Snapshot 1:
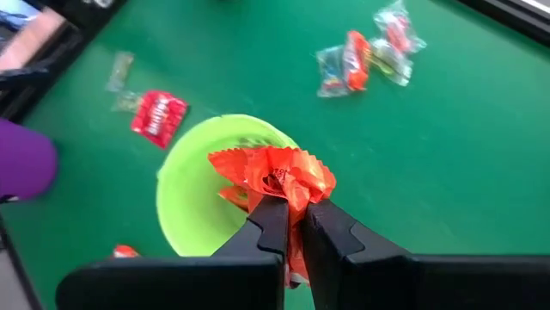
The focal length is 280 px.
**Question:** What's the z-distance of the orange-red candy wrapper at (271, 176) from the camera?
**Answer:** 4.0 inches

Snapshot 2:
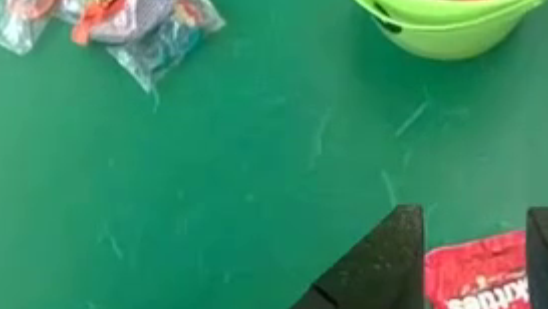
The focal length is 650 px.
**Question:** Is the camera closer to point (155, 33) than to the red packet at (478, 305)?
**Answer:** No

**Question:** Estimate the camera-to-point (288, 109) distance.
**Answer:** 16.9 inches

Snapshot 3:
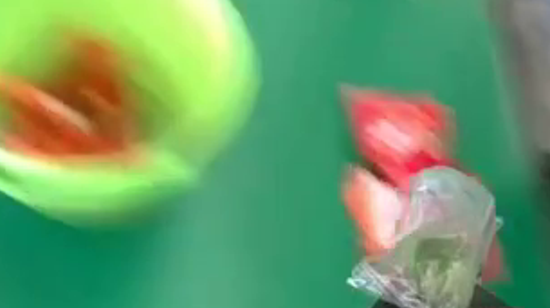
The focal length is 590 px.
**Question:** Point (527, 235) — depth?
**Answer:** 18.5 inches

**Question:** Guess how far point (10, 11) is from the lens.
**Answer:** 14.3 inches

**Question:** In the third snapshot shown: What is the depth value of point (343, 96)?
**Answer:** 18.6 inches

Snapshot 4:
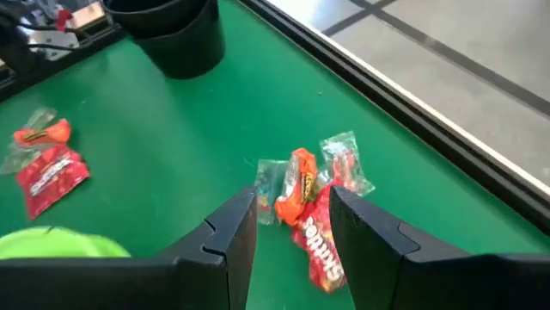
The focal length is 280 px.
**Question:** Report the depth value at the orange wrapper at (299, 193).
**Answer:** 10.5 inches

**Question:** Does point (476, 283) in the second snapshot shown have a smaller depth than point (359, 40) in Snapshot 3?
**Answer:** Yes

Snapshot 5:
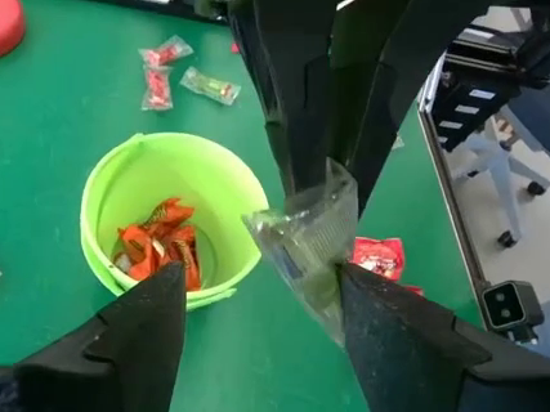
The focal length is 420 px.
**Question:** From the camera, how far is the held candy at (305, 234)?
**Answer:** 4.0 inches

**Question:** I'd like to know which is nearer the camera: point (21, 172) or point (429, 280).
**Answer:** Point (21, 172)

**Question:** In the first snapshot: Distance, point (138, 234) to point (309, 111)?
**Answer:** 11.9 inches

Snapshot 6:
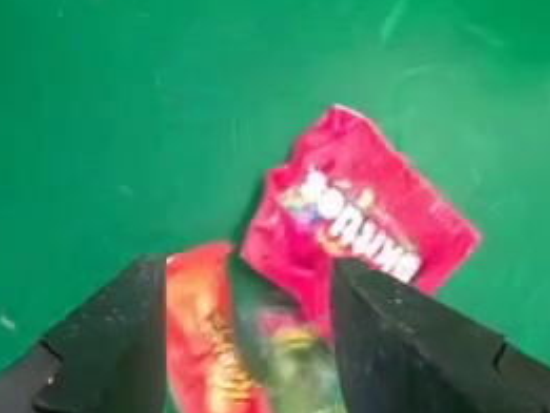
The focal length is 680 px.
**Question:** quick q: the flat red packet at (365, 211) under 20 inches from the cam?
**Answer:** Yes

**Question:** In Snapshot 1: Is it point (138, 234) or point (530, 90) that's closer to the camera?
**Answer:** Point (530, 90)

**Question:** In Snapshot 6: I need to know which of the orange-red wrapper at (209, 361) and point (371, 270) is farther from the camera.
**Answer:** The orange-red wrapper at (209, 361)

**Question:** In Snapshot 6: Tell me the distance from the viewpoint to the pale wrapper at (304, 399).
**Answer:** 10.2 inches

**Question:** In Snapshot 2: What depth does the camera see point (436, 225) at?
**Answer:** 15.4 inches

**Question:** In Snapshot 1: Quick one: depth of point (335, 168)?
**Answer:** 13.7 inches

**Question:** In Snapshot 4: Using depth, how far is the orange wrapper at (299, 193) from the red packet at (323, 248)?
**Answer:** 2.1 inches

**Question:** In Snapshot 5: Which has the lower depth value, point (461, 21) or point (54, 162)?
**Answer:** Point (461, 21)

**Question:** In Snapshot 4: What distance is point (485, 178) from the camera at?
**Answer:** 10.2 inches

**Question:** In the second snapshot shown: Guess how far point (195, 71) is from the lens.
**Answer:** 17.6 inches

